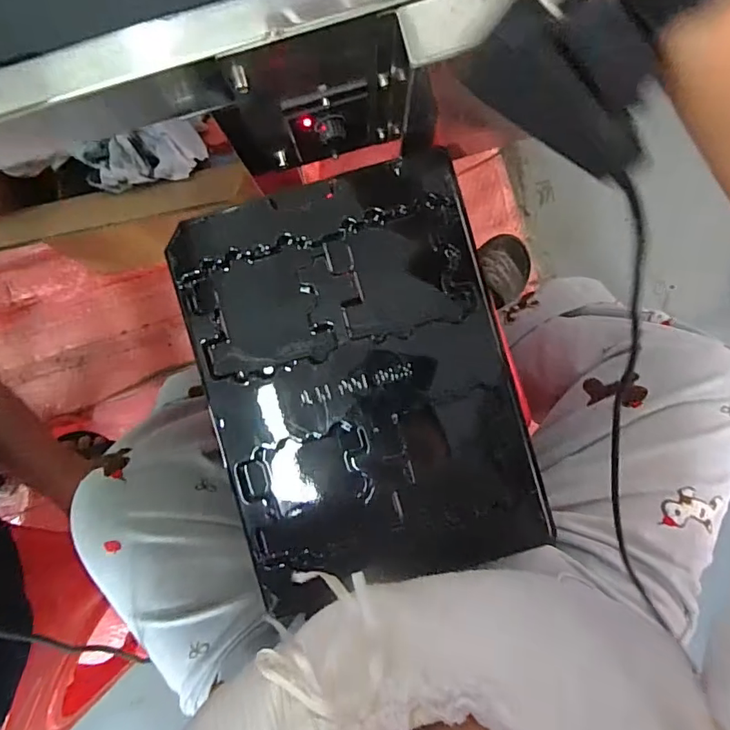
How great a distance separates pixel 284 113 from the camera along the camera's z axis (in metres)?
0.346

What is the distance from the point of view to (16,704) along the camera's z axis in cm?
58.0

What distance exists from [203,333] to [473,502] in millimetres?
229

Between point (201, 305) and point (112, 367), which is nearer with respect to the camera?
point (201, 305)

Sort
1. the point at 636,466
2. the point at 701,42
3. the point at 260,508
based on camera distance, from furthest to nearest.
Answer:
the point at 636,466
the point at 260,508
the point at 701,42

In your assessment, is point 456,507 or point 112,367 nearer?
point 456,507

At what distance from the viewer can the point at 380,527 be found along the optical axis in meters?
0.372

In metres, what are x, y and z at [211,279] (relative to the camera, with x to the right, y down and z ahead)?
(-0.111, -0.062, 0.373)

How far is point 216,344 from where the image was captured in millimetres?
374

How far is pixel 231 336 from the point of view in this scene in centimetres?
37.9

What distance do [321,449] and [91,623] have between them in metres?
0.505

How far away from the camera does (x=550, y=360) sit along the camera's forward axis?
2.035 feet

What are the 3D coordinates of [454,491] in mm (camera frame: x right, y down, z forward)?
(65, 91, 372)

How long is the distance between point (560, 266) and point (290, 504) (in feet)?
3.018

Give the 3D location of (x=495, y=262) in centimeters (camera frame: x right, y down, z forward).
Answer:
(20.3, -15.9, 80.2)

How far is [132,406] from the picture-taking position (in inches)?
40.98

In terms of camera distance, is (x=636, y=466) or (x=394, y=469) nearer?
(x=394, y=469)

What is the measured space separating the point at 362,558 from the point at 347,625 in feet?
0.436

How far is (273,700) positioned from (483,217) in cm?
97.0

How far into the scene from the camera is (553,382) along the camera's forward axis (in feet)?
2.006

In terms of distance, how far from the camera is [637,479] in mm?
445

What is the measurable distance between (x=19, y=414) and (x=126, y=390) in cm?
29.2

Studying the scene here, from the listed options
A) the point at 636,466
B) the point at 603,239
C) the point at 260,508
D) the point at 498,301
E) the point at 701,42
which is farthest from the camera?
the point at 603,239
